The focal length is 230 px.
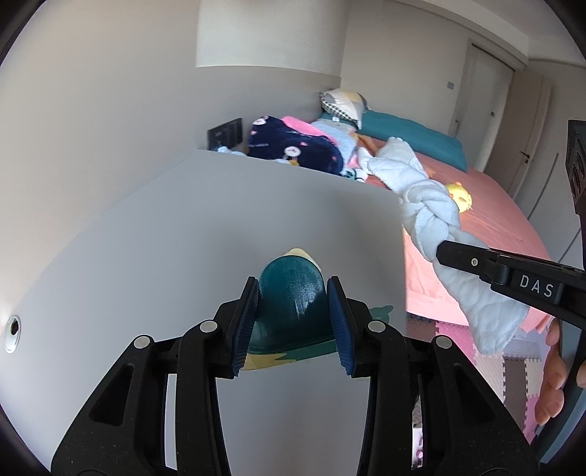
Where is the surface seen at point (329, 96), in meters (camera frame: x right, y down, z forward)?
(0.286, -1.121, 1.586)

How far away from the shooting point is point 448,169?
1488 millimetres

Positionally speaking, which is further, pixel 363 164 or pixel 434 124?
pixel 434 124

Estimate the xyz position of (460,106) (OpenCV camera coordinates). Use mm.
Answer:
(2649, -2033, 2429)

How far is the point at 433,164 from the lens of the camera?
147.8 cm

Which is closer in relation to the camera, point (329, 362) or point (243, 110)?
point (329, 362)

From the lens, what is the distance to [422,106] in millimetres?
2233

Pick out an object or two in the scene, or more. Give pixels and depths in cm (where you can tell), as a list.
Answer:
- white table [147, 237]: 27.2 cm
- pale wall [92, 109]
- desk [227, 226]: 30.5 cm

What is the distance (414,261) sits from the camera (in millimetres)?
823

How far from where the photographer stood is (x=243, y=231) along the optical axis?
301 millimetres

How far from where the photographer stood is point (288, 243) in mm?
291

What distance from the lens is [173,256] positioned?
25.3cm

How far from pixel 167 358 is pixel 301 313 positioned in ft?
0.224

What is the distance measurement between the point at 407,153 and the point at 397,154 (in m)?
0.080

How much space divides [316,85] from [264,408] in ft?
5.743

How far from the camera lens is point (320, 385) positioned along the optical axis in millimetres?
162

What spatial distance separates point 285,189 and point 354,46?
285.9 cm
